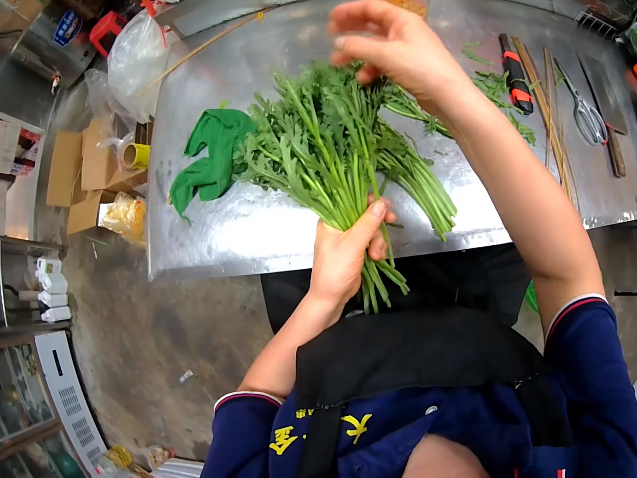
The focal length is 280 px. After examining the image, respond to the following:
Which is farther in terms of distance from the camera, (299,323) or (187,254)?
(187,254)

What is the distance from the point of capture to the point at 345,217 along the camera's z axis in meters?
0.272

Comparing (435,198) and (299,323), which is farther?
(435,198)

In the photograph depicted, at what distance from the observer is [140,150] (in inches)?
31.34

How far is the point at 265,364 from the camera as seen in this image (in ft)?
1.044

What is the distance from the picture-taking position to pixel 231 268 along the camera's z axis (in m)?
0.454

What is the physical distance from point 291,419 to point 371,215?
0.660 ft

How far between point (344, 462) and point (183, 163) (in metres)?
0.527

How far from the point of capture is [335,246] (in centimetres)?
26.7

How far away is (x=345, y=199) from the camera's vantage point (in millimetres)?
264

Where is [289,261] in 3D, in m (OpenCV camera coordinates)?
(-0.046, 0.035, 0.439)

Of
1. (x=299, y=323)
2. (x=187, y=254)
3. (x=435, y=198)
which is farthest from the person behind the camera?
(x=187, y=254)

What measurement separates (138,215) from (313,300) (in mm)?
735

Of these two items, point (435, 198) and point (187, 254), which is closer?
point (435, 198)

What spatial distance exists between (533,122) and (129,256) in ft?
5.914

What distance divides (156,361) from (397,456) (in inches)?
60.95

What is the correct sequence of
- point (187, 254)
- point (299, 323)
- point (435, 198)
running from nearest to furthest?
point (299, 323)
point (435, 198)
point (187, 254)

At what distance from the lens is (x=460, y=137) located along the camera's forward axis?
0.633ft

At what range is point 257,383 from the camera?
0.320 metres

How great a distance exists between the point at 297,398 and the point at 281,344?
9.2 cm

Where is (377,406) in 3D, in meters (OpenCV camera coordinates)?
(0.047, 0.137, 0.199)

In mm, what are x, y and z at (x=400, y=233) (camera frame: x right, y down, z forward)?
(122, -8, 410)

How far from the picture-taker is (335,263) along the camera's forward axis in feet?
0.866
